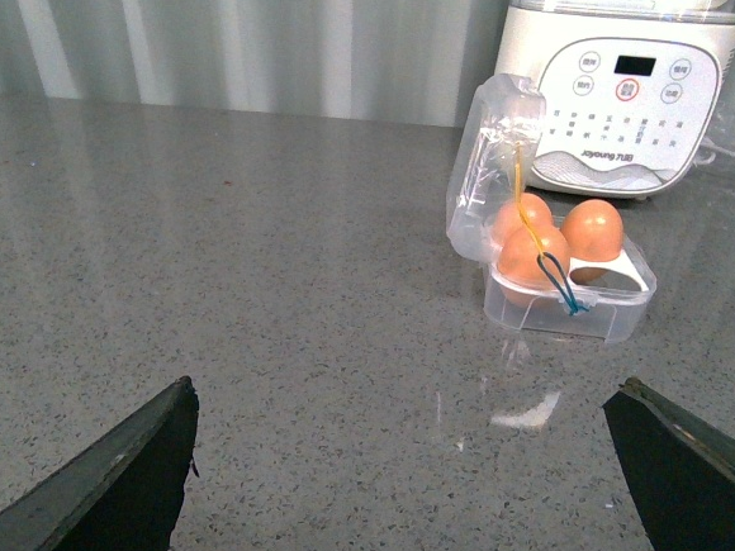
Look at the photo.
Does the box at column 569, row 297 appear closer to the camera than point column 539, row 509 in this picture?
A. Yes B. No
B
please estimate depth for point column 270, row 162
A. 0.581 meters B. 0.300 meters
A
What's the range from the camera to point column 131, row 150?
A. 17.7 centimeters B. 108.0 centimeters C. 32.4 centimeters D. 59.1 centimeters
D
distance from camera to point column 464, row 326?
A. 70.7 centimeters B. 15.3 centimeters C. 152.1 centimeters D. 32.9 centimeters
D
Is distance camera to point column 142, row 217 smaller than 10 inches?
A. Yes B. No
B
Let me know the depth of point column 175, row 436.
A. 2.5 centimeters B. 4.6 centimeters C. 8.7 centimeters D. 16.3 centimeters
C
